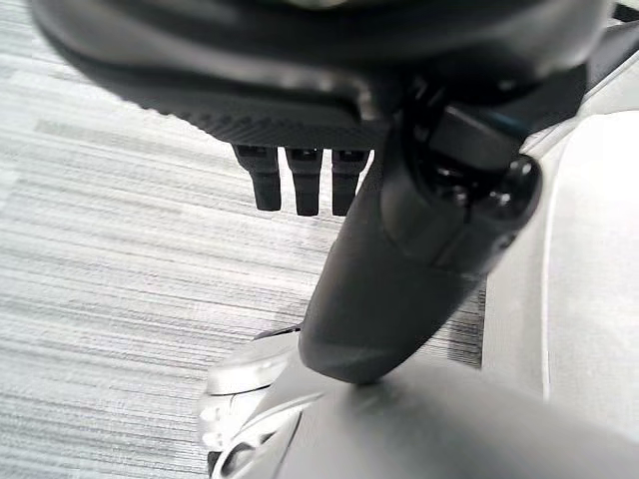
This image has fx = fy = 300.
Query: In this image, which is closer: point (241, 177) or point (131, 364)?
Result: point (131, 364)
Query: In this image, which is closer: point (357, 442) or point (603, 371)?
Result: point (357, 442)
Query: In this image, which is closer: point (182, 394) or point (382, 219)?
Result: point (382, 219)
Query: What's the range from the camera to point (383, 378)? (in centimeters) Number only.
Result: 11.6
